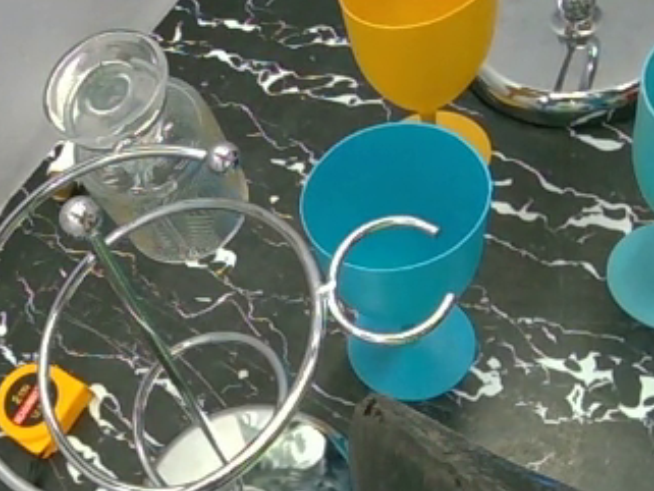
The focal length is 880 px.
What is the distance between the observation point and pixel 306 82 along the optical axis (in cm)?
69.7

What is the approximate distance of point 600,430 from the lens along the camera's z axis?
0.529 m

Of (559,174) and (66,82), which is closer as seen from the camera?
(66,82)

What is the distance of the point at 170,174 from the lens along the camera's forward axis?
0.374m

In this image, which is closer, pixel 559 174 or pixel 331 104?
pixel 559 174

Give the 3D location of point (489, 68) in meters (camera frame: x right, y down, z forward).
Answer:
(0.104, -0.119, 0.651)

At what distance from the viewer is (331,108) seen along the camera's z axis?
0.681 m

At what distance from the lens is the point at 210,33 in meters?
0.746

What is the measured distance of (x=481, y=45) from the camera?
0.527 m

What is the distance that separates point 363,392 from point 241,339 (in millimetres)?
83

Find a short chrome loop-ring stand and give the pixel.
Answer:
(149, 339)

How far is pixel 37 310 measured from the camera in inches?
24.48

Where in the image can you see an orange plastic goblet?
(420, 1)

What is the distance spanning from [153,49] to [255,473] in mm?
264

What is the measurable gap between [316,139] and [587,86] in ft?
0.578

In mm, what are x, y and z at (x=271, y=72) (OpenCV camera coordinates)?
(-46, -135, 709)

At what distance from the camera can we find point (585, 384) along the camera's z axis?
544 millimetres

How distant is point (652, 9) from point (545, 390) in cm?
27.5

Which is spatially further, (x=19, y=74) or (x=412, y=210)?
(x=19, y=74)
